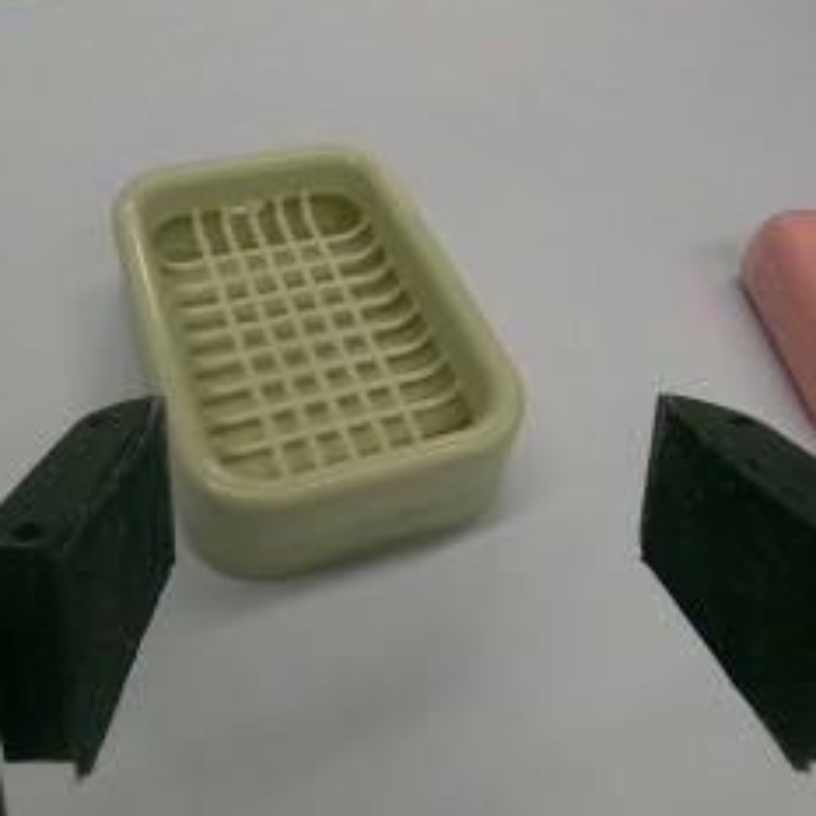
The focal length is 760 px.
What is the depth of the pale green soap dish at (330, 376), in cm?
19.2
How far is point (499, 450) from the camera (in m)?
0.177
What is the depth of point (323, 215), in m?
0.246
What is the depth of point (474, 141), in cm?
30.2
